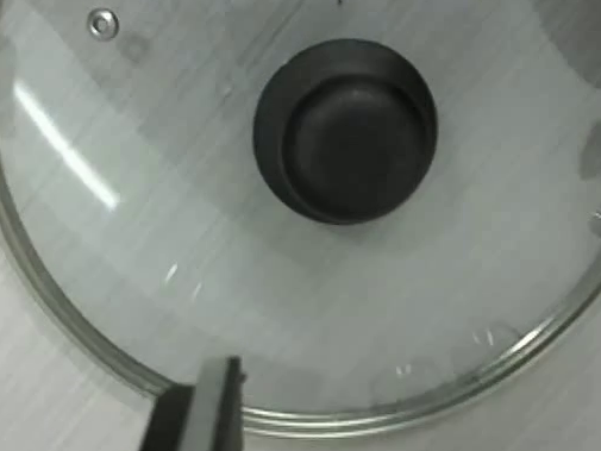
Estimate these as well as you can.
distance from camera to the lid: 26.3 centimetres.
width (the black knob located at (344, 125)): 5.6 centimetres.
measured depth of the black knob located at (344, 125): 25.5 centimetres.
